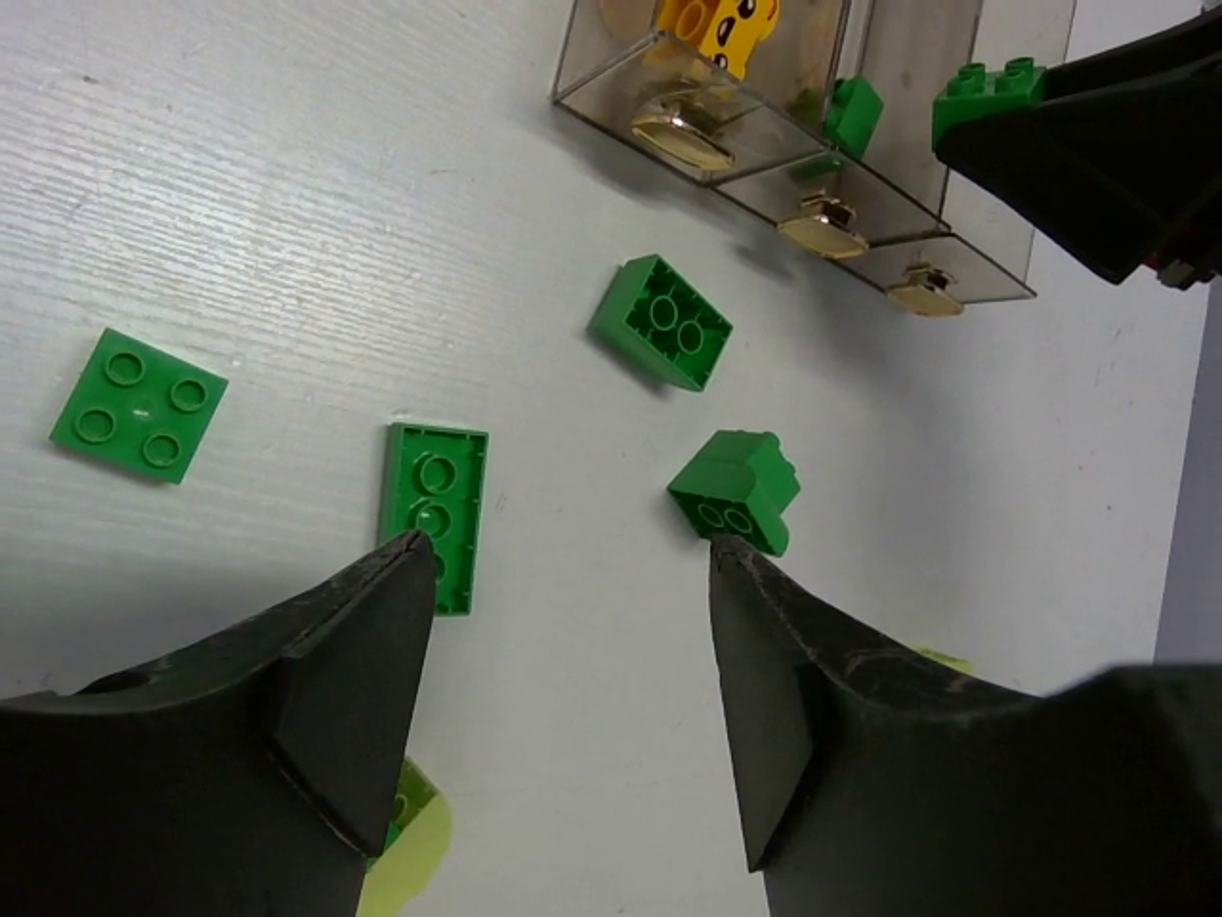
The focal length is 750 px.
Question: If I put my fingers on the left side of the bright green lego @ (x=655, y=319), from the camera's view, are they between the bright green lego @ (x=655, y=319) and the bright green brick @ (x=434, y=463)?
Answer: yes

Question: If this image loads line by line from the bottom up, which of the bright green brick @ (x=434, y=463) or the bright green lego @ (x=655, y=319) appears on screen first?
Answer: the bright green brick

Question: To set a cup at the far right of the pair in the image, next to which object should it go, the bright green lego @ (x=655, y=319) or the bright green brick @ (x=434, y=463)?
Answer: the bright green lego

